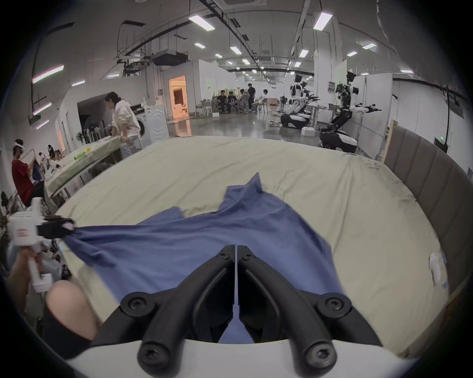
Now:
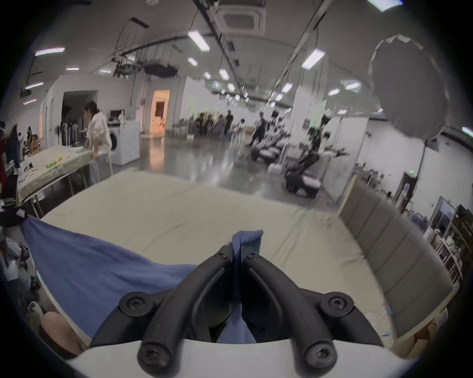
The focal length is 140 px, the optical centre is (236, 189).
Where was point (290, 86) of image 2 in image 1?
[306, 51]
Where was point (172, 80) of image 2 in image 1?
[184, 65]
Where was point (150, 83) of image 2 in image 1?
[163, 73]
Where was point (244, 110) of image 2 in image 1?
[264, 83]
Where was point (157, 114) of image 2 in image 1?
[176, 102]
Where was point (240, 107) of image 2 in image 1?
[259, 81]
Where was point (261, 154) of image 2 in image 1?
[292, 119]
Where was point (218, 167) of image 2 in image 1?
[249, 137]
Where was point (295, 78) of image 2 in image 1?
[309, 43]
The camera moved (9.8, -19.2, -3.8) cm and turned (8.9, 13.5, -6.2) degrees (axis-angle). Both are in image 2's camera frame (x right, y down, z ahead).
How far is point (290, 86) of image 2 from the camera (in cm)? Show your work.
In image 1: (306, 51)
Lens distortion: too large to triangulate
Depth by eye ≈ 561.6 cm
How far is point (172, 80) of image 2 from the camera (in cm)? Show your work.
In image 1: (184, 65)
Lens distortion: too large to triangulate
Depth by eye ≈ 528.7 cm
